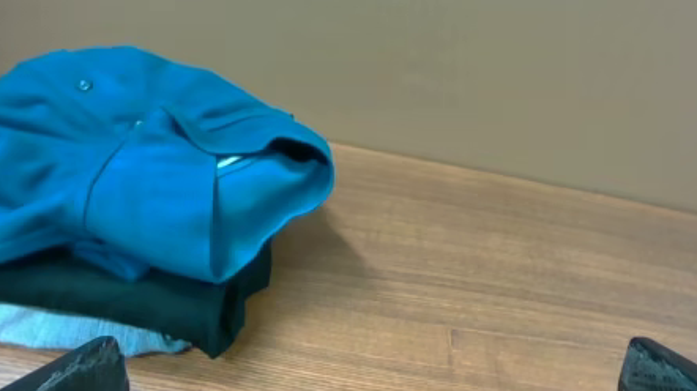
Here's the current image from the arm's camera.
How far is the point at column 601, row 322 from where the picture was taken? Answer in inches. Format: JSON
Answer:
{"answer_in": 17}
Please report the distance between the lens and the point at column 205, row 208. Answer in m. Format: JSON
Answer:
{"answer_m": 0.32}
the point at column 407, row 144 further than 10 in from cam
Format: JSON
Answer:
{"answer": true}
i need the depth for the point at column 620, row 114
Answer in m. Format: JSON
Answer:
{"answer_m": 0.58}
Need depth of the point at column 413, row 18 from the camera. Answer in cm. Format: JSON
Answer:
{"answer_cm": 55}
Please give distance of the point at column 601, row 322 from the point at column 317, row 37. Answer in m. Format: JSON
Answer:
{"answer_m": 0.41}
